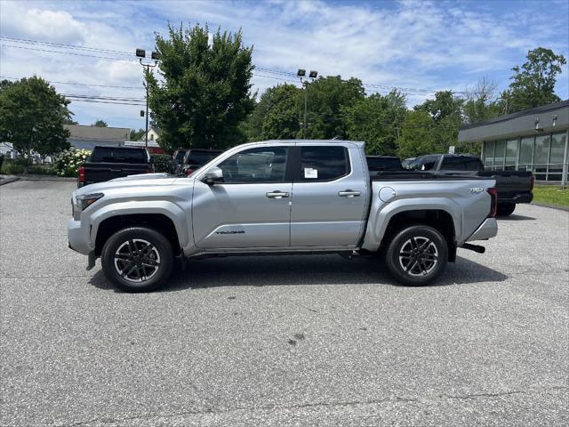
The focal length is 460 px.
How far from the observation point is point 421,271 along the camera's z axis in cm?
605

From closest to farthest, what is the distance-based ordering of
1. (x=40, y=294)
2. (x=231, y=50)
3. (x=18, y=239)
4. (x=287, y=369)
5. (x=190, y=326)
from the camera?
(x=287, y=369) → (x=190, y=326) → (x=40, y=294) → (x=18, y=239) → (x=231, y=50)

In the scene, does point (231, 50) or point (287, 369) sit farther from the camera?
point (231, 50)

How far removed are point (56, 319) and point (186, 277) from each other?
6.30 feet

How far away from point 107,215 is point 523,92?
265ft

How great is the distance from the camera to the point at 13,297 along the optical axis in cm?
534

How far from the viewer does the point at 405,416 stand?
9.96 feet

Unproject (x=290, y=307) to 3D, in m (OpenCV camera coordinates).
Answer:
(0.06, 1.04, 5.13)

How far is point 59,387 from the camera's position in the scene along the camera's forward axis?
335cm

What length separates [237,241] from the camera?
227 inches

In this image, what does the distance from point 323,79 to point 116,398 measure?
72.8 metres

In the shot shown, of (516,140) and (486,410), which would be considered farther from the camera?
(516,140)

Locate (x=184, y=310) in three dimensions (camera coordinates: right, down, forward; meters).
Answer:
(-1.08, 1.05, 4.99)

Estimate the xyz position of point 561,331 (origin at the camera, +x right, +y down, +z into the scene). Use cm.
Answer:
(275, 117, 457)

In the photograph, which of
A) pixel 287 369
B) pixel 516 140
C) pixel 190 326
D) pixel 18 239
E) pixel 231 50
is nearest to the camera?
pixel 287 369

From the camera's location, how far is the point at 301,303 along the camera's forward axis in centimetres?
526

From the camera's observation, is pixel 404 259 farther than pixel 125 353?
Yes

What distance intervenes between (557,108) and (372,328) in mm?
25036

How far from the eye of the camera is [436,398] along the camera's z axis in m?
3.27

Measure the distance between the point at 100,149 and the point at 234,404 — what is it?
12.6 metres

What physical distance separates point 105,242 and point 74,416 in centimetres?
309

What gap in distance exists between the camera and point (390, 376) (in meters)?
3.57

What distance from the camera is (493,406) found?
10.5 ft
